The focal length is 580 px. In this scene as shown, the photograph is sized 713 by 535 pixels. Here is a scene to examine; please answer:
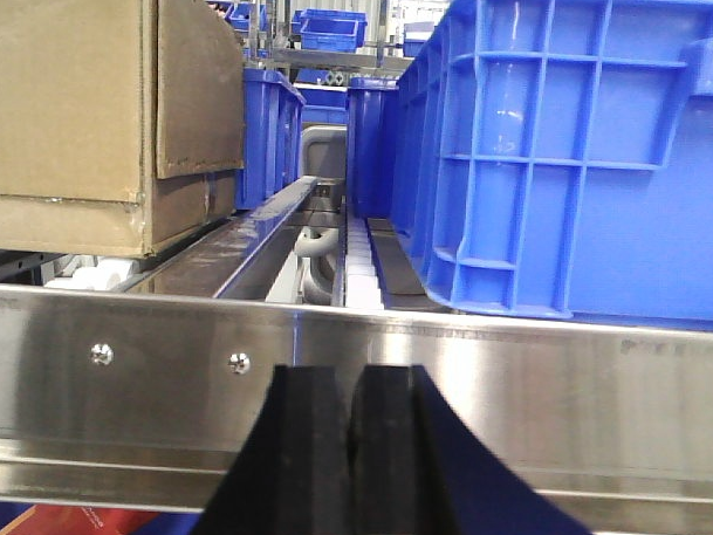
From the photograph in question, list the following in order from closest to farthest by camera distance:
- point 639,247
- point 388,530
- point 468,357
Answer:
point 388,530 < point 468,357 < point 639,247

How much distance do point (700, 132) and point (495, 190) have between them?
0.103 meters

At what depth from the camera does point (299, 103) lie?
2.902 feet

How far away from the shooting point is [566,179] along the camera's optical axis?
0.961 feet

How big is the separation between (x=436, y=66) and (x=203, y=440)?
26.5cm

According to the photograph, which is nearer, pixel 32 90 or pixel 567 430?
pixel 567 430

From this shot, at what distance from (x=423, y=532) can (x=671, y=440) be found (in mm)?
218

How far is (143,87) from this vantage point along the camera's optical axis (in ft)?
1.187

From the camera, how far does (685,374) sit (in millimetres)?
246

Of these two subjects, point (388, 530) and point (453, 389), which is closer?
point (388, 530)

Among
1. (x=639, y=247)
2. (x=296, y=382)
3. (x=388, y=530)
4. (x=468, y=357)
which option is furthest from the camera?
(x=639, y=247)

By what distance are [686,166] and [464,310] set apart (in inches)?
5.20

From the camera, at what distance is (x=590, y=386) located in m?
0.247

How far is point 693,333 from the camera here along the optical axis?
0.247 meters

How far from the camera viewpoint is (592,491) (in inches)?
10.23

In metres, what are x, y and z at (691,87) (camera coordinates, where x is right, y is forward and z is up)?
(0.159, 0.278, 0.086)

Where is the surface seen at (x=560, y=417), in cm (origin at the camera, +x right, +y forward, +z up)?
(8.6, 25.0, -6.3)

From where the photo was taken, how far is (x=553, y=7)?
0.888 feet

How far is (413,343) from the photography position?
24.1 cm

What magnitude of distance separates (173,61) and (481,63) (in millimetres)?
219

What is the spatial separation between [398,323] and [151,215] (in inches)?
8.49

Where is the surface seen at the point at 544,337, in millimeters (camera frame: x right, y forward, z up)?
(78, 243, -29)
